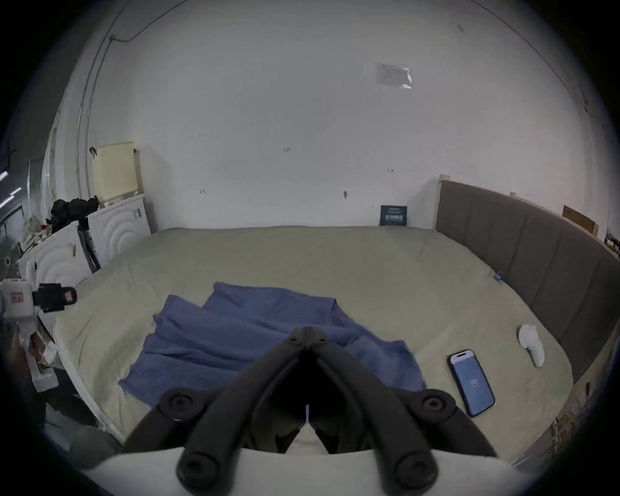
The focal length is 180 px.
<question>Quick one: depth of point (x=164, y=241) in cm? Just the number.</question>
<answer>95.7</answer>
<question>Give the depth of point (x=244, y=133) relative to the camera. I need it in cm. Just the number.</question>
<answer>95.7</answer>
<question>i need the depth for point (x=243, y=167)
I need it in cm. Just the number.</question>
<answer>104.9</answer>
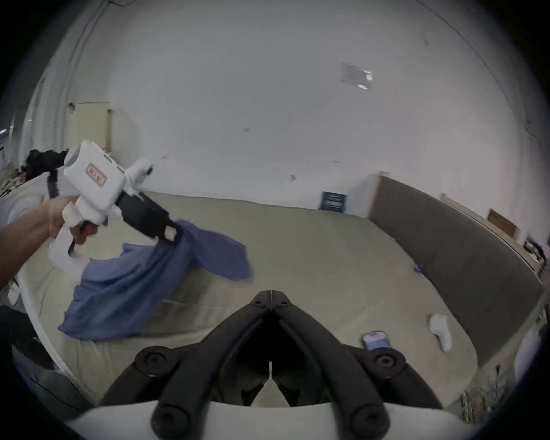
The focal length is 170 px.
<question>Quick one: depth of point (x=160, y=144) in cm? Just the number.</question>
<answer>100.7</answer>
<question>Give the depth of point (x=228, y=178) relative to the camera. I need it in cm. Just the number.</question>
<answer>110.7</answer>
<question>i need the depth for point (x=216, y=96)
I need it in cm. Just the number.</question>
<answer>87.6</answer>
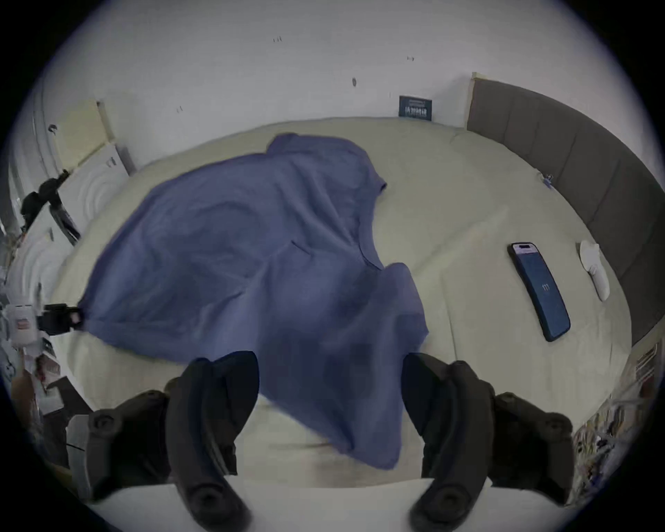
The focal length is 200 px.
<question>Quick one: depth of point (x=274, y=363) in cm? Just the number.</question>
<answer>15.8</answer>
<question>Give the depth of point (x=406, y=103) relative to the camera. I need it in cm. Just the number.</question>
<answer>72.2</answer>
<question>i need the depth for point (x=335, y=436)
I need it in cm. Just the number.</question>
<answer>11.6</answer>
